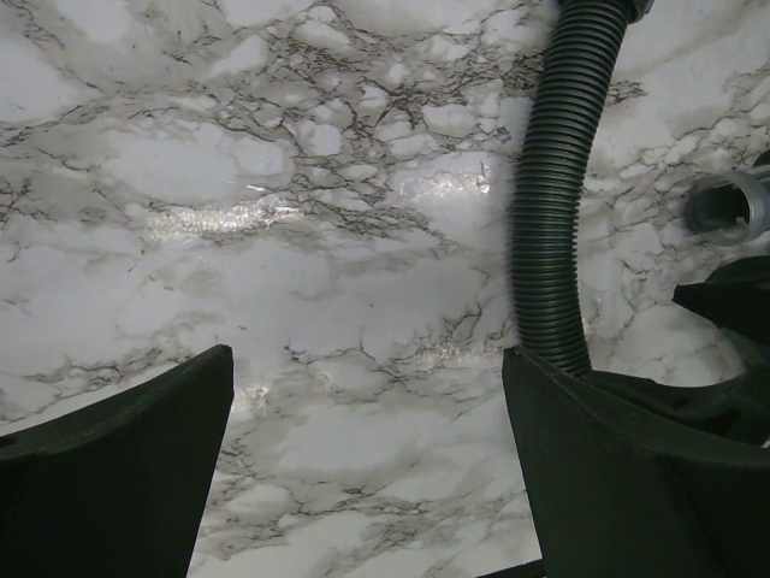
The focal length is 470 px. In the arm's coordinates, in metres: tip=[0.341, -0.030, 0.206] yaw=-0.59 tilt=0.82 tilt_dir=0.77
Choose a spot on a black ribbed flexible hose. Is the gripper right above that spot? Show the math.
Black ribbed flexible hose: pixel (590, 33)
Spot straight below the gripper: (319, 300)
Gap right in the picture ≈ 0.176 m
Gap up in the picture ≈ 0.179 m
Picture right, in the arm's axes = (cos(yaw), sin(yaw)) = (cos(-0.59), sin(-0.59)) = (0.831, -0.556)
Picture up, in the arm's axes = (-sin(yaw), cos(yaw)) = (0.556, 0.831)
Move = gap right * picture right + gap up * picture up = 0.176 * (0.831, -0.556) + 0.179 * (0.556, 0.831) = (0.246, 0.051) m
Target = tip + move = (0.341, -0.030) + (0.246, 0.051) = (0.587, 0.021) m
Distance to move = sqrt(0.246^2 + 0.051^2) = 0.251 m
Lined up (within 0.02 m)? 0.251 >= 0.02, so no
